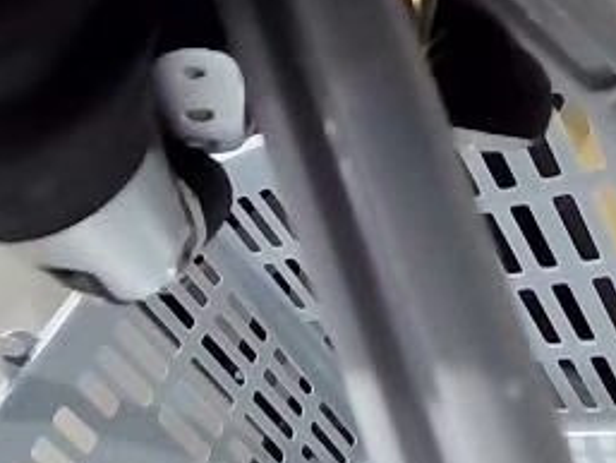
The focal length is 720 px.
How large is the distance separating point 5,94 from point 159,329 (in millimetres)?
277

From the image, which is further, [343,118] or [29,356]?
[29,356]

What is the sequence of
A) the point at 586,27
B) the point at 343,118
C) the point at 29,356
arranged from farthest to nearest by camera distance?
the point at 29,356, the point at 586,27, the point at 343,118

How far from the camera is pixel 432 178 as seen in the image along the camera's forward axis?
51 millimetres

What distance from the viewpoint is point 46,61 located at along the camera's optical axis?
0.206 ft

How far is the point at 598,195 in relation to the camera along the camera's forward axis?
29.7cm

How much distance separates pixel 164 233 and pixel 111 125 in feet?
0.081

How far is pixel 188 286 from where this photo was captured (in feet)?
1.142

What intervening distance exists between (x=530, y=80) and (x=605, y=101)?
0.035 meters

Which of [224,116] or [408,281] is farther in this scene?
[224,116]

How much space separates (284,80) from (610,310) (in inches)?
11.38

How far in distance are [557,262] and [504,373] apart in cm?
28.2

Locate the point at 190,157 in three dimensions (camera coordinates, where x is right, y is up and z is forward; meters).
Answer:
(-0.017, 0.011, 0.105)

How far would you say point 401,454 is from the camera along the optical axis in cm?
5.3

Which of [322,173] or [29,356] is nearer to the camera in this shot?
[322,173]

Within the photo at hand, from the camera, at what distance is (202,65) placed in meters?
0.087

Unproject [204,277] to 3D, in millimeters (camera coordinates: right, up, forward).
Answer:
(-51, -22, 356)

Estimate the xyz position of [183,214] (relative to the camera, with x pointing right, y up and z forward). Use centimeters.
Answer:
(-1.8, 0.2, 10.1)

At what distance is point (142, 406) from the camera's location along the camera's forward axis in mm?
318

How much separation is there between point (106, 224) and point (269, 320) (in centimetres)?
30.0

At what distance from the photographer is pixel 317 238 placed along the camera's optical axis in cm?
5.3

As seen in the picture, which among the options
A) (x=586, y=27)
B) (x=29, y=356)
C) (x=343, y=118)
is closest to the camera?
(x=343, y=118)

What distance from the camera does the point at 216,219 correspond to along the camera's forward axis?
0.115 m
